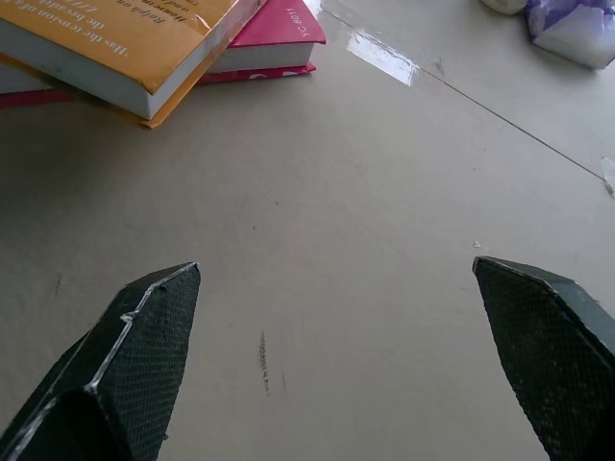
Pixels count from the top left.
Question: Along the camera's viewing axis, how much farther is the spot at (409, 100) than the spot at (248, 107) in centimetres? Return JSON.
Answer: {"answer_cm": 5.9}

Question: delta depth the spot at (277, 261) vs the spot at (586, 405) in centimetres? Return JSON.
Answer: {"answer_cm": 11.9}

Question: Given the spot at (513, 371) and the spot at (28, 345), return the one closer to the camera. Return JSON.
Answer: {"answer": "spot at (513, 371)"}

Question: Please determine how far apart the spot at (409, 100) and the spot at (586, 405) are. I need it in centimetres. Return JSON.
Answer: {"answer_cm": 25.8}

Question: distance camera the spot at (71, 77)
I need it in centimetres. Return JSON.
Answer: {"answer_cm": 15.7}

